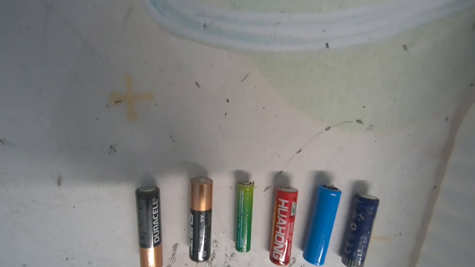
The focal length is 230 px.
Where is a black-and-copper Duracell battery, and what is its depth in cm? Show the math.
Position in the image: (199, 184)
Edge pixels: (199, 261), (201, 177)
Size in the image = sqrt((201 - 199)^2 + (261 - 177)^2) = 84 px
Real size ≈ 4.9 cm
Depth = focal length * real size / size in the image = 230 * 4.9 / 84 = 13.4 cm
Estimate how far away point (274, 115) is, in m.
0.14
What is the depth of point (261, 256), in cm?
15.7
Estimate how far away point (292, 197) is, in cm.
13.7
